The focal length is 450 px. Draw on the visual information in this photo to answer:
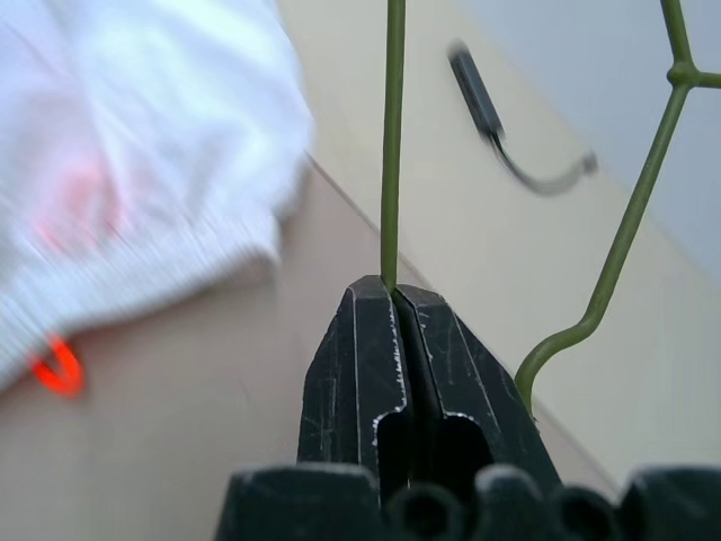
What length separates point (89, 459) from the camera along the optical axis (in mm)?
168

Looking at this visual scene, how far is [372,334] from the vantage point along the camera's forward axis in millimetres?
69

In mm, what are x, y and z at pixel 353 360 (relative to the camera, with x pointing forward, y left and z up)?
(65, 0, -13)

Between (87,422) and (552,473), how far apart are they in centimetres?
17.8

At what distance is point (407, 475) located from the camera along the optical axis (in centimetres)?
6.4

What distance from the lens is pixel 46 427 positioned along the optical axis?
0.544ft

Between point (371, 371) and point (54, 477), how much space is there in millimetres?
161

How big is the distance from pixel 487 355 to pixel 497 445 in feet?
0.049

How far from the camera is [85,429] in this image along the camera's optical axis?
0.563ft

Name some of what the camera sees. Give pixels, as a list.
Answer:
- wire (390, 135)

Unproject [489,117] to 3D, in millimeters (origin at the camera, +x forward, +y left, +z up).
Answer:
(420, -127, 144)

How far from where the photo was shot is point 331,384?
0.064m

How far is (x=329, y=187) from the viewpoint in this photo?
299 mm

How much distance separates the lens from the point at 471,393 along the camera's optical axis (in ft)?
0.202
